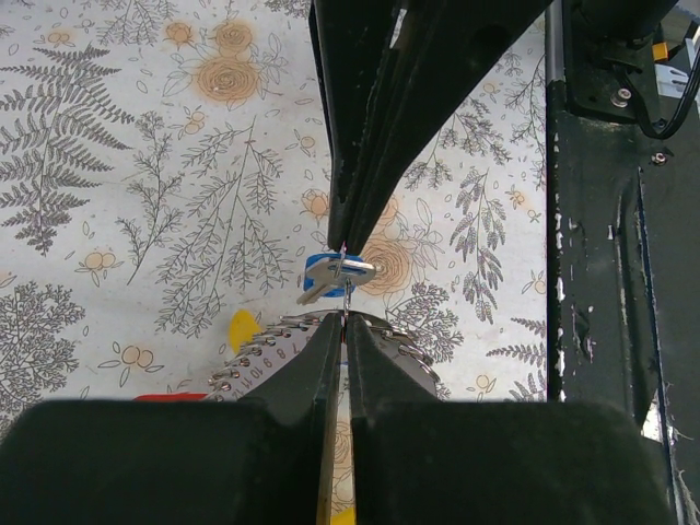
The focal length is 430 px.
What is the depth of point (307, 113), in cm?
29.4
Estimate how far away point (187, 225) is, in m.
0.25
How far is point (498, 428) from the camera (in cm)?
3.3
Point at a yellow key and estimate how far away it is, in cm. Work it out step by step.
Position in the image: (244, 327)
Opposite edges: (229, 339), (254, 317)
Size in pixels = √((254 - 229)² + (339 - 317)²) = 33 px
Physical size ≈ 1.8 cm
Distance from the camera = focal length · physical size / size in pixels = 430 · 1.8 / 33 = 23.5 cm
